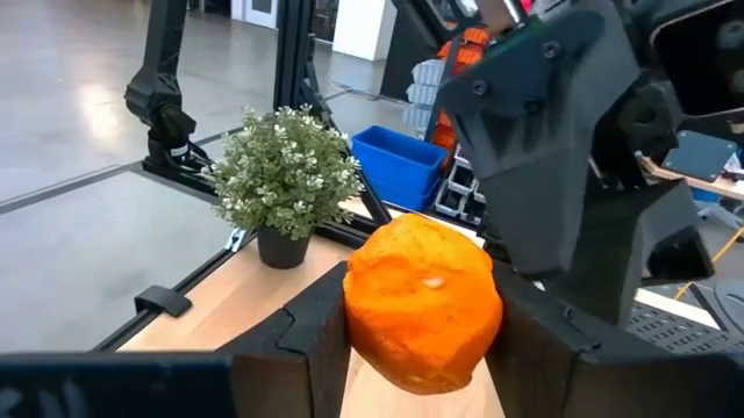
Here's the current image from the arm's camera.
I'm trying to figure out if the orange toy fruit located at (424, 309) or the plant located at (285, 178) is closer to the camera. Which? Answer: orange toy fruit
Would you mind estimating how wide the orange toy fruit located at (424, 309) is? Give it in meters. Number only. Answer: 0.04
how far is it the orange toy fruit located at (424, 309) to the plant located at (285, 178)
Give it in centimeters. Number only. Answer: 37
